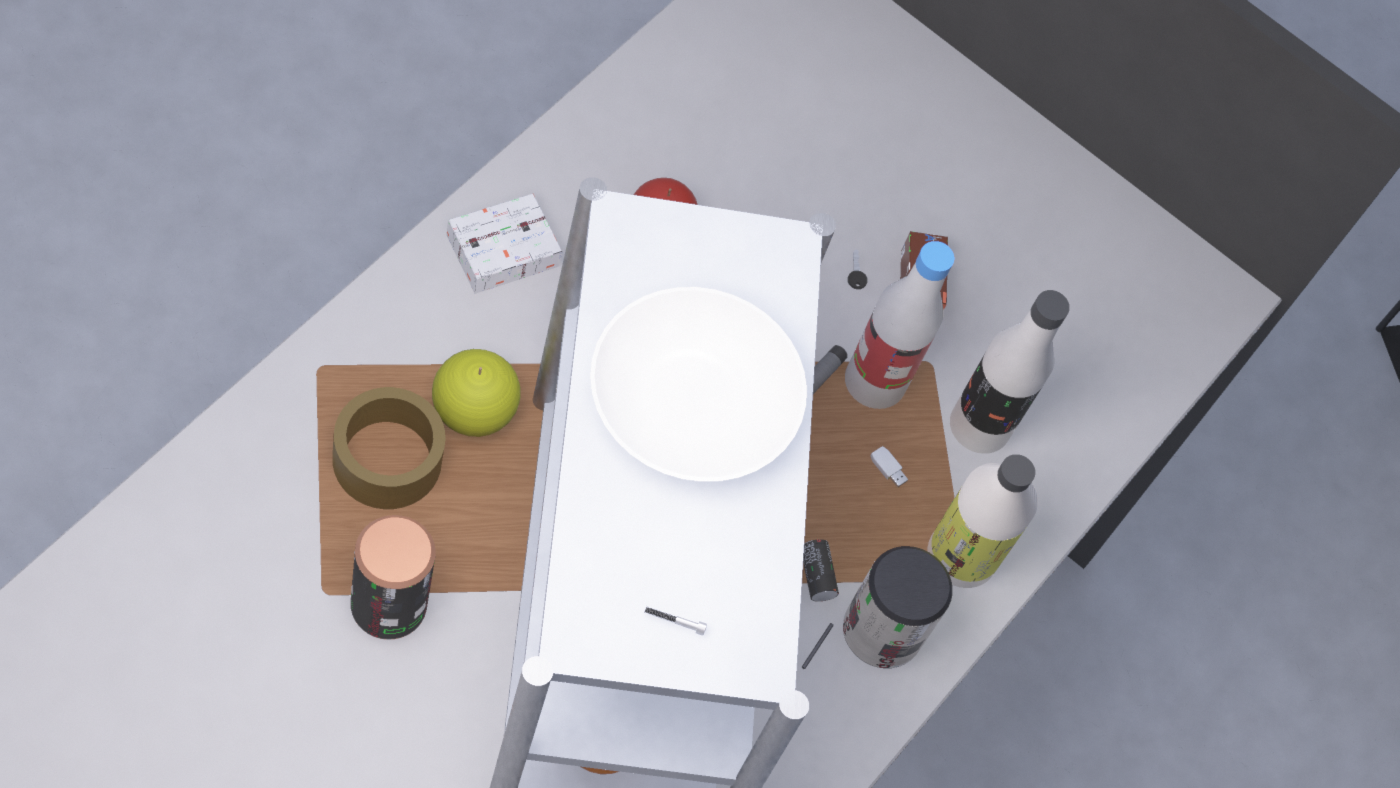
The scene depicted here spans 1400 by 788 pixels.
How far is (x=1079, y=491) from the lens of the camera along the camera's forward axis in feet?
7.18

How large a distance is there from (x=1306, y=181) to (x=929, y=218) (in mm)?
362

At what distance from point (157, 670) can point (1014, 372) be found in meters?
0.78

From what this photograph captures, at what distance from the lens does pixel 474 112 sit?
307.7 centimetres

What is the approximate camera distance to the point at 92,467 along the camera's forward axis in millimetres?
2756

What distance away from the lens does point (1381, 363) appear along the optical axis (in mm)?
3131

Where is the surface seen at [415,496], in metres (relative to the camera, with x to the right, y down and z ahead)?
(-0.251, 0.091, 2.058)

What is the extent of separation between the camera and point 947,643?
2.09 m

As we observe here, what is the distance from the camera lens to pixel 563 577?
166.7 centimetres

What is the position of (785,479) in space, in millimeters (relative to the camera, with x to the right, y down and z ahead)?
(64, 64, 1733)

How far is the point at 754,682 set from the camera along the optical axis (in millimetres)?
1654

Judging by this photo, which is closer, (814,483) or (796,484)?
(796,484)

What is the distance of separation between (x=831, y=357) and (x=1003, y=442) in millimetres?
179

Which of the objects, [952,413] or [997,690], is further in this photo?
[997,690]

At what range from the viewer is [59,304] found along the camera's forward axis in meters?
2.85

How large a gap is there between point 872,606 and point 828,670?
0.10 m

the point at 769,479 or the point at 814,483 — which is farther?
the point at 814,483
